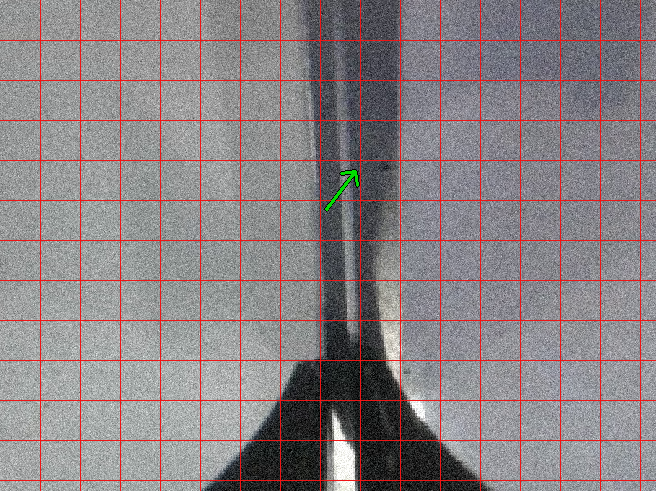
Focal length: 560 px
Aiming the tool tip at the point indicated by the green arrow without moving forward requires 0.2cm to the right and 4.7cm up.
